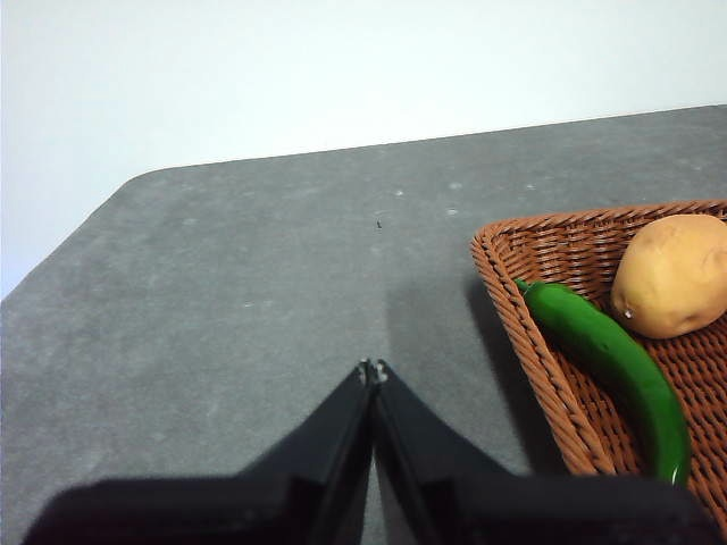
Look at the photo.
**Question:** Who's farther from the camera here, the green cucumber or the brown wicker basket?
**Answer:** the brown wicker basket

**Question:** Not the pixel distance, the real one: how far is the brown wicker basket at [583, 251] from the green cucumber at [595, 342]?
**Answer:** About 10.1 cm, straight-line.

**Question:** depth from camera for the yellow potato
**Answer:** Depth: 28.0 cm.

